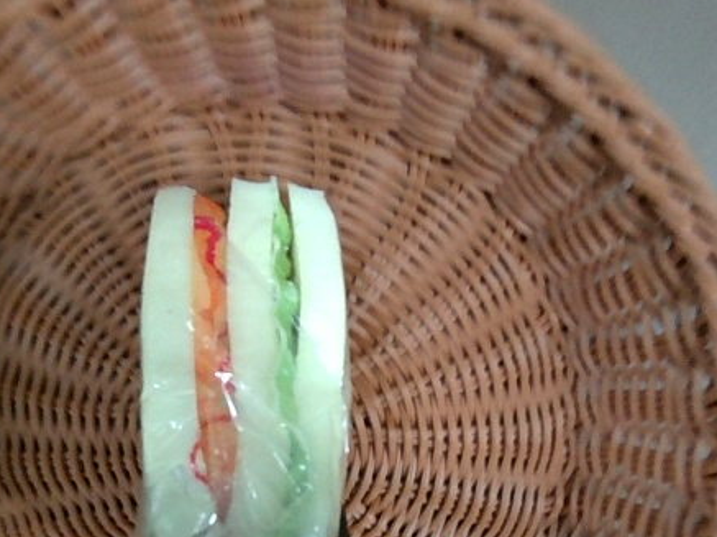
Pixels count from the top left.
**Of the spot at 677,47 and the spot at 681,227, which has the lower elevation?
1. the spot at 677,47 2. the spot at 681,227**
1.

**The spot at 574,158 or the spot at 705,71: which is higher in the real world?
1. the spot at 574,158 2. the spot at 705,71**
1.

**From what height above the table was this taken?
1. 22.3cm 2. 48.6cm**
1.

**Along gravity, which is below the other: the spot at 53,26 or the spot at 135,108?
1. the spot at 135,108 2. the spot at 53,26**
1.

